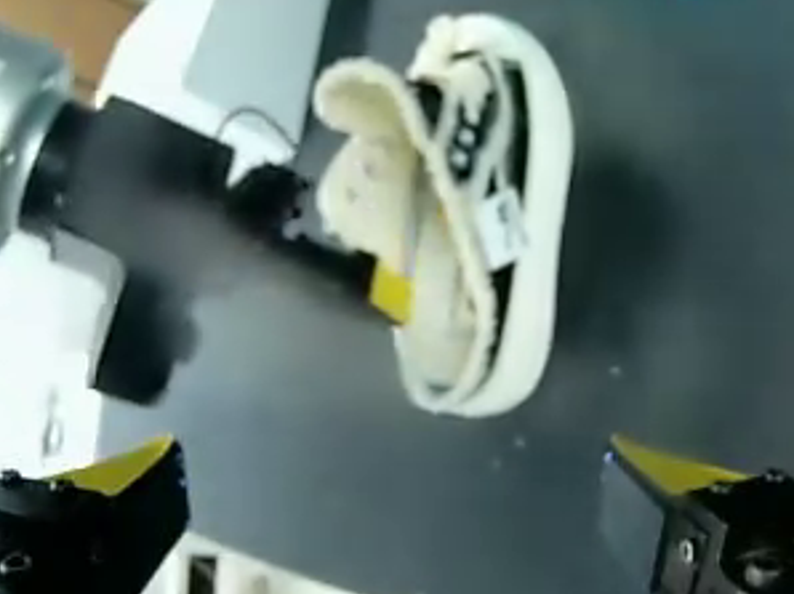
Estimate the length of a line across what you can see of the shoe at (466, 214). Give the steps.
Actual size: about 13.8 cm
Endpoints: (323, 218), (563, 212)
Apparent size = sqrt((563 - 323)^2 + (218 - 212)^2) = 240 px
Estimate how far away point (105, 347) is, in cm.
18.8
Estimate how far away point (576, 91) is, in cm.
34.1
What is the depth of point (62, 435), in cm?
121.7
